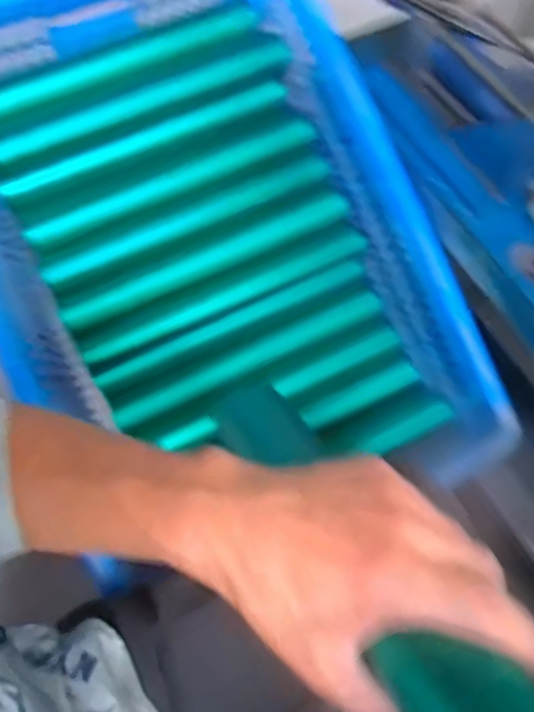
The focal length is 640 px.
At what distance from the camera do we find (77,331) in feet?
2.43

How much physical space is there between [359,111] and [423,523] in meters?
0.55

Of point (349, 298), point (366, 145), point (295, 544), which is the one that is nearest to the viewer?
point (295, 544)

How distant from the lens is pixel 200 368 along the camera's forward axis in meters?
0.81

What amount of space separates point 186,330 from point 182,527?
490mm

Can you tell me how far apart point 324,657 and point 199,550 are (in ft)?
0.23

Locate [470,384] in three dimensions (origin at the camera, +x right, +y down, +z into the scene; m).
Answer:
(0.229, 0.030, 0.736)

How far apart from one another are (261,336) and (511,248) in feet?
1.06

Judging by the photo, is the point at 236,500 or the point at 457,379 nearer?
the point at 236,500

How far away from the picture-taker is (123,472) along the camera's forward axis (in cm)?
32.0

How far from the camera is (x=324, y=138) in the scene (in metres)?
0.79

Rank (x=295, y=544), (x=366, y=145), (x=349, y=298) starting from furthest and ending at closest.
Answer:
(x=349, y=298) > (x=366, y=145) > (x=295, y=544)

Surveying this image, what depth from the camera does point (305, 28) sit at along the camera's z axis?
2.412 feet

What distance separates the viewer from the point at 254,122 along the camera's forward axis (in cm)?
78.6

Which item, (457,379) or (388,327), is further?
(388,327)

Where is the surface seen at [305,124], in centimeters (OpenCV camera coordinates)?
(4.8, -29.4, 79.5)

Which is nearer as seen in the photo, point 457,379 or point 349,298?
point 457,379

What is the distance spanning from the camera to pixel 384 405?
821 mm

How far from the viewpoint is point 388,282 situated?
78.7 cm

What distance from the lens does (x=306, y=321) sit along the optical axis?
0.83m

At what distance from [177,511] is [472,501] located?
23.95 inches

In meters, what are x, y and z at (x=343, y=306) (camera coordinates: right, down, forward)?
(0.099, -0.067, 0.840)

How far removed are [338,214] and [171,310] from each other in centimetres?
23.9
